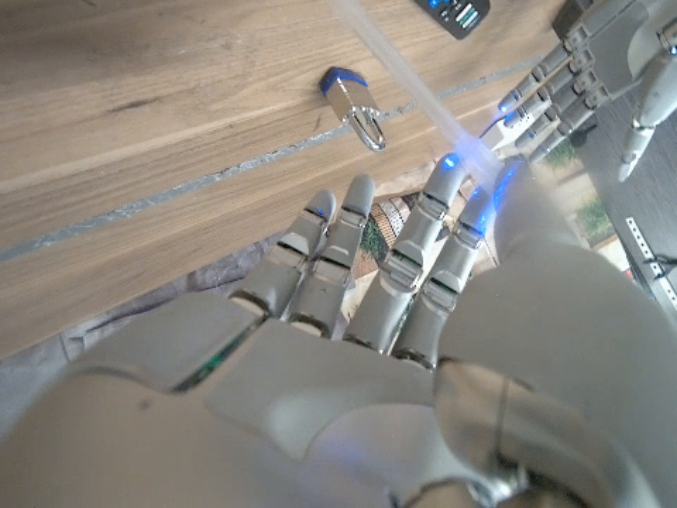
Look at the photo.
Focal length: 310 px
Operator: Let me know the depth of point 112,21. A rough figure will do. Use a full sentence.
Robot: The range from the camera to point 112,21 is 19 cm.
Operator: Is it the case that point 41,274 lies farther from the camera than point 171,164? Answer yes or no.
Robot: Yes
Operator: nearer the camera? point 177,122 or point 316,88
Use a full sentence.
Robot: Between point 177,122 and point 316,88, the lens is nearest to point 177,122.
